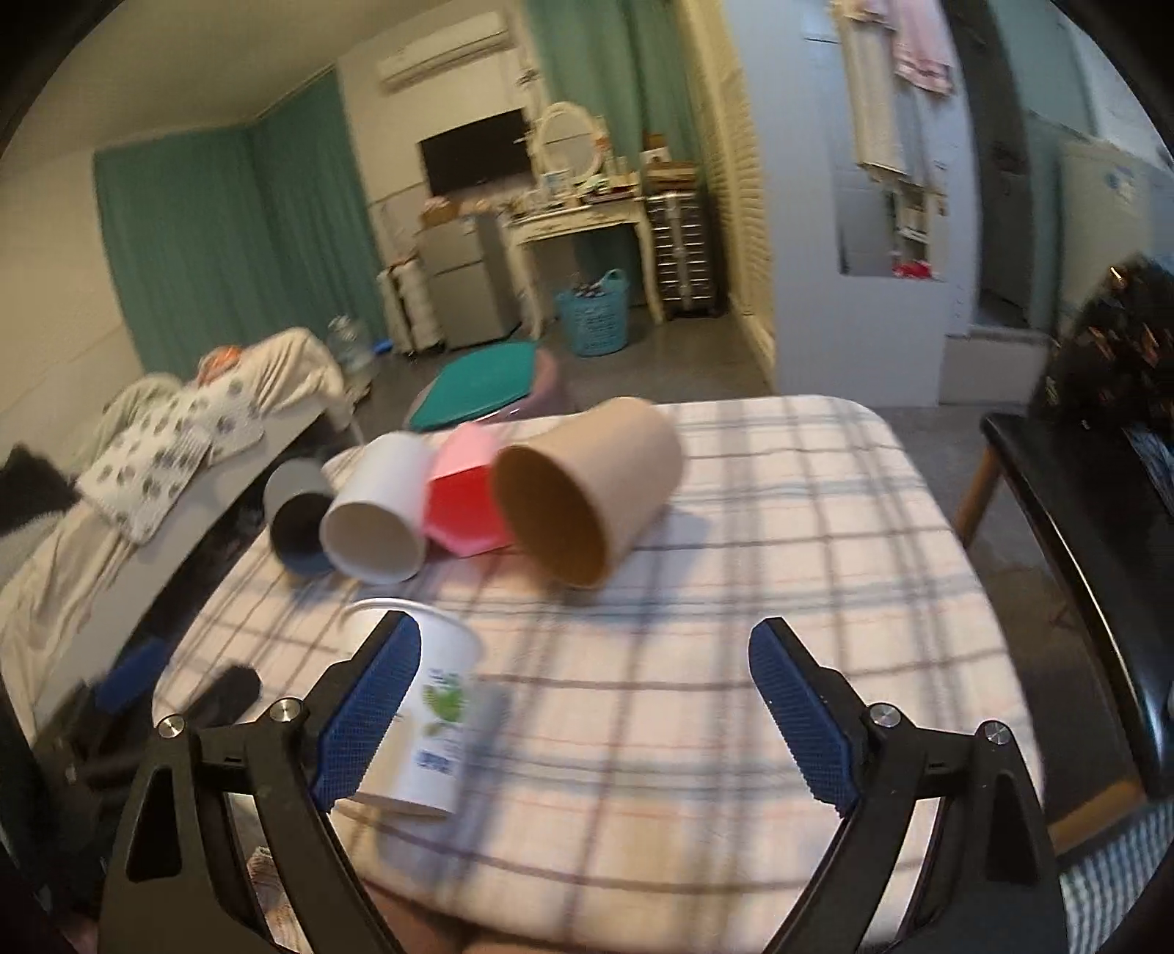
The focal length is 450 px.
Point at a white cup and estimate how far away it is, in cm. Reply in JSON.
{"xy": [373, 528], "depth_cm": 27.4}
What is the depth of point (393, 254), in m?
2.686
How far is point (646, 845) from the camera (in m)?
0.132
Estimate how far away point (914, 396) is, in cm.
119.3
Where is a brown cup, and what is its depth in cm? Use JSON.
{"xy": [605, 459], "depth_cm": 21.7}
